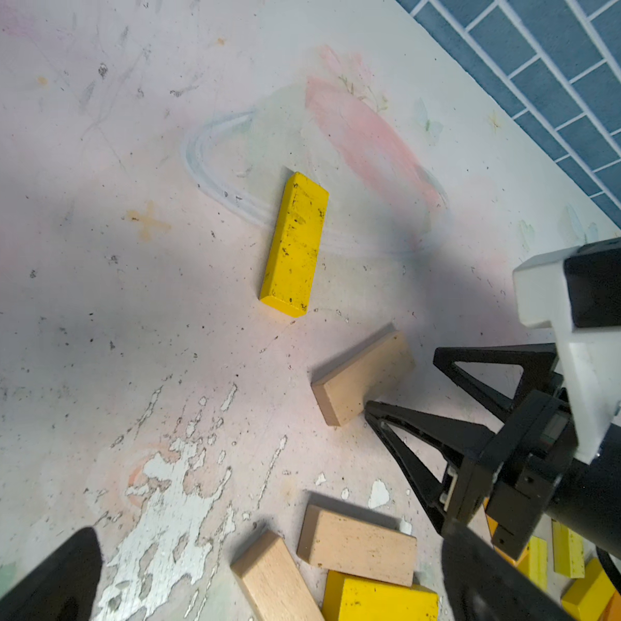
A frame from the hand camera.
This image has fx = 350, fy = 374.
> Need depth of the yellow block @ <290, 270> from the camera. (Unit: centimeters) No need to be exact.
The depth is 23 centimeters.
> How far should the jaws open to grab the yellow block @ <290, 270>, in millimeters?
It's about 33 millimeters across.
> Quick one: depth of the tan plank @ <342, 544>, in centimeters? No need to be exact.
Approximately 22 centimeters.
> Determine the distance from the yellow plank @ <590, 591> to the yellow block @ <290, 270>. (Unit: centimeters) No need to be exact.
Somewhere around 44 centimeters.
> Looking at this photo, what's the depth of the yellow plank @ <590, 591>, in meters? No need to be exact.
Looks like 0.35 meters.
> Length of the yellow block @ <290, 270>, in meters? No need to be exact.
My estimate is 0.09 meters.
